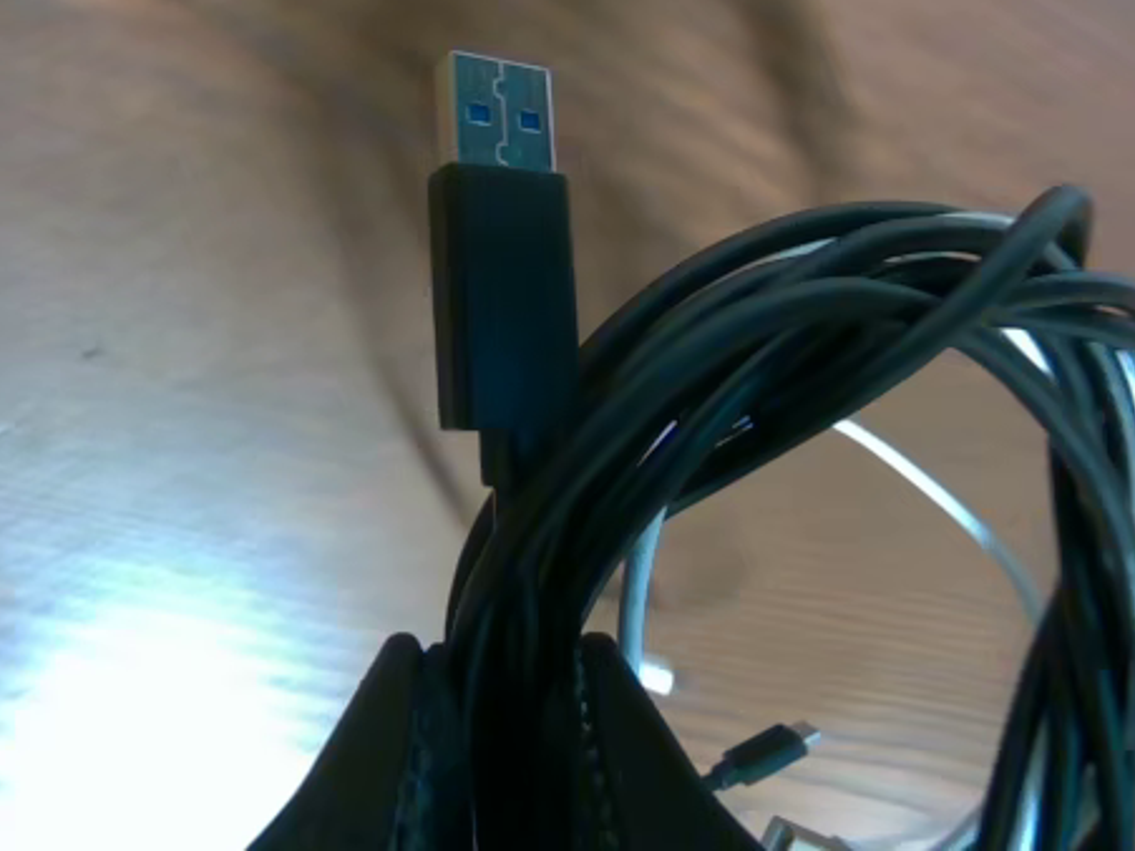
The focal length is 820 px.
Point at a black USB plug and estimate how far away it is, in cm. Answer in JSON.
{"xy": [499, 247], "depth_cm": 9.5}
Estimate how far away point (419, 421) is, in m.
0.231
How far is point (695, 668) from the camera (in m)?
0.278
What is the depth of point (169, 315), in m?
0.205
